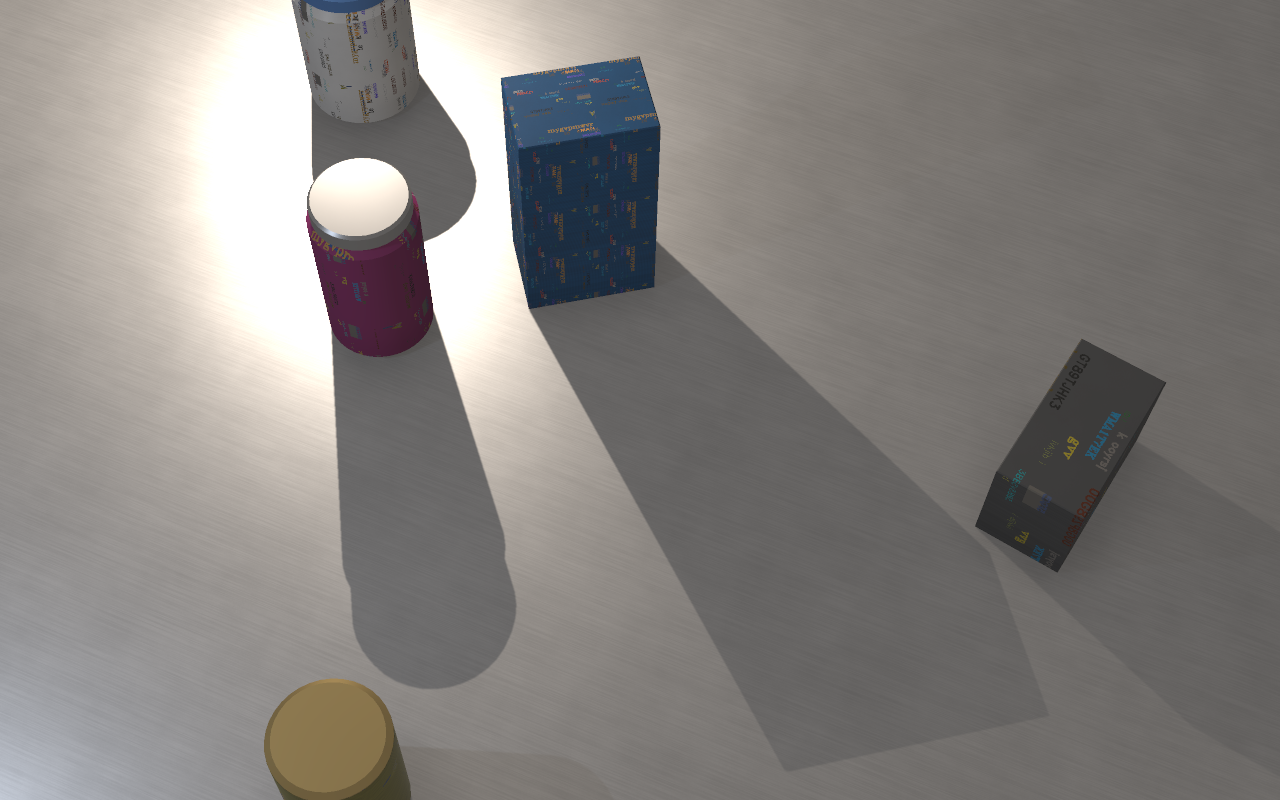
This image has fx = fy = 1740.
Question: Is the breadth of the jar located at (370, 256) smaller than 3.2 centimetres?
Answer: No.

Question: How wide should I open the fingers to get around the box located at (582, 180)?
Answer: 10 centimetres.

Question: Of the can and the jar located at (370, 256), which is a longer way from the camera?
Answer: The jar.

